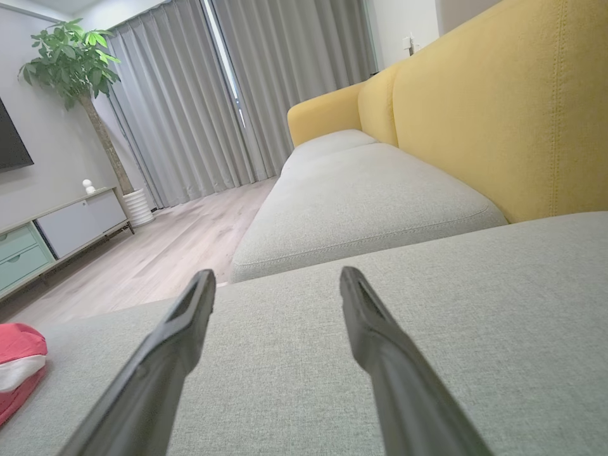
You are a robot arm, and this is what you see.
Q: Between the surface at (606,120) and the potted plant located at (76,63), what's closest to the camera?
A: The surface at (606,120), by the look of it.
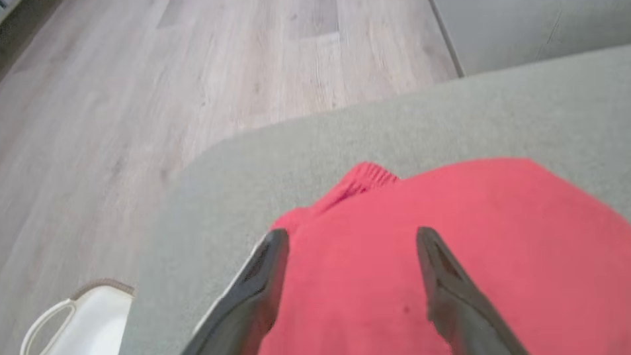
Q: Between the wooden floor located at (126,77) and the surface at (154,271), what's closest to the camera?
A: The surface at (154,271), by the look of it.
